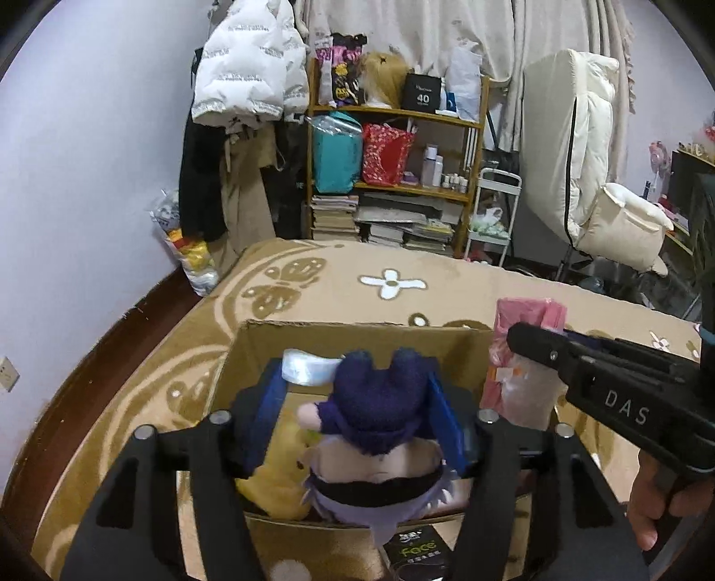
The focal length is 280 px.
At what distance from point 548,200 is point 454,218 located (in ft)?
1.562

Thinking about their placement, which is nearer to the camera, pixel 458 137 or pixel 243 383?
pixel 243 383

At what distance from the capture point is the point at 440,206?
115.7cm

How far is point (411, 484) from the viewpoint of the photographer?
0.095m

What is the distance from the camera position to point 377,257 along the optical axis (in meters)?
0.549

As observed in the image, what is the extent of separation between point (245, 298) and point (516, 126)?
4.243ft

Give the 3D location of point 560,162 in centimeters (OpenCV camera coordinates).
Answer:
(65.8, -41.3, 62.2)

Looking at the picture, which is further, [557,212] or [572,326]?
[557,212]

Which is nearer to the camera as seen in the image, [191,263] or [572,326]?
[572,326]

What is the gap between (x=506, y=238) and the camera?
40.90 inches

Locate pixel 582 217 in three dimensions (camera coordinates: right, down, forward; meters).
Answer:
(0.745, -0.241, 0.640)

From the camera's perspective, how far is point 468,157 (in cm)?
107.9

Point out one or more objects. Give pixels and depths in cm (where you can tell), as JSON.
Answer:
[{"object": "wooden shelf", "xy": [393, 112], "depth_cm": 90.2}, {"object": "dark packet", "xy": [418, 548]}, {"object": "white chair", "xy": [595, 179]}, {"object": "open cardboard box", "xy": [358, 333], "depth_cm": 21.8}, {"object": "yellow plush toy", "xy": [277, 483]}]

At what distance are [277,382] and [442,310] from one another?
350 mm

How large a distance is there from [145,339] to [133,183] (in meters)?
0.631

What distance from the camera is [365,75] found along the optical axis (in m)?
0.869

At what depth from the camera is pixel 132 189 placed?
746mm

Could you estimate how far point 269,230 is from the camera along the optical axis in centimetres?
110.6
